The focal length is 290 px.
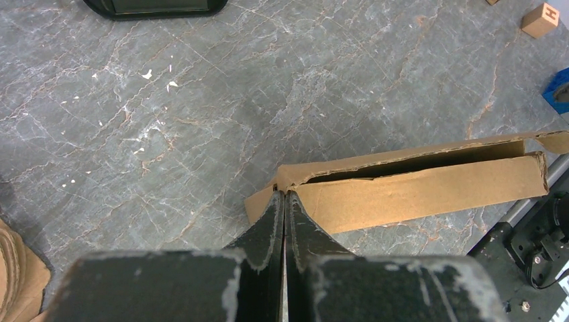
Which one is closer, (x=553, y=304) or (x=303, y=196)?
(x=303, y=196)

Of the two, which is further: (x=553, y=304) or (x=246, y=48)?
(x=553, y=304)

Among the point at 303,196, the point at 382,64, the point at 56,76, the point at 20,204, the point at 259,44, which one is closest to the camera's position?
the point at 303,196

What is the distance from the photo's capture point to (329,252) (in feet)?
0.247

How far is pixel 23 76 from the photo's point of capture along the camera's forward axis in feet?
0.840

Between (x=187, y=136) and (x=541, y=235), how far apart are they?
430 millimetres

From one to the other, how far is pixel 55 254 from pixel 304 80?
0.926 ft

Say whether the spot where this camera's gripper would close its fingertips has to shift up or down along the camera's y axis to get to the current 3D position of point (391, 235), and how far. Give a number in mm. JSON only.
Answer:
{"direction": "down", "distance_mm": 60}

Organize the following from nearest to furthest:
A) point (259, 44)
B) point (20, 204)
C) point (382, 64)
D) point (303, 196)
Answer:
1. point (303, 196)
2. point (20, 204)
3. point (259, 44)
4. point (382, 64)

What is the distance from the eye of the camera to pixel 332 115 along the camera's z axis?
0.325m

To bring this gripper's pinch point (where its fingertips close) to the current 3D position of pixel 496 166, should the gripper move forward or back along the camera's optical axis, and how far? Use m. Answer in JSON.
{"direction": "forward", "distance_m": 0.043}

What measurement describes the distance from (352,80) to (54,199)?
318 millimetres

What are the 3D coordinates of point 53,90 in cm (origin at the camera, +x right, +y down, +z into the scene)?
(-21.3, -6.4, 25.9)

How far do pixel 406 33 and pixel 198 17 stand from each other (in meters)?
0.263

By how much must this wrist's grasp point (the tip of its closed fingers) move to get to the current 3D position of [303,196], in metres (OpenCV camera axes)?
(0.010, -0.001, 0.003)

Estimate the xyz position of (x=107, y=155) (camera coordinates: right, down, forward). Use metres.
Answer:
(-0.164, -0.006, 0.259)

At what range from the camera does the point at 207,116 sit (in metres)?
0.290

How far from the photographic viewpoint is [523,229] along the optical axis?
349 mm

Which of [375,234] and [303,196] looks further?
[375,234]

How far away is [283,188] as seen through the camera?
0.487 feet

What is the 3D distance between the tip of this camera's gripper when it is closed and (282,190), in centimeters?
0.4

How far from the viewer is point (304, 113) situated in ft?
1.041

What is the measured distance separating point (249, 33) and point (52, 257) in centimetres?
28.1

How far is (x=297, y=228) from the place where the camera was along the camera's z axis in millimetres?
95

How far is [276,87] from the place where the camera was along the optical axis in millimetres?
315

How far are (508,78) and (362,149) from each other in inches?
10.54

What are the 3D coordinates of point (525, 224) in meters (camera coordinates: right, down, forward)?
(0.290, 0.077, 0.352)
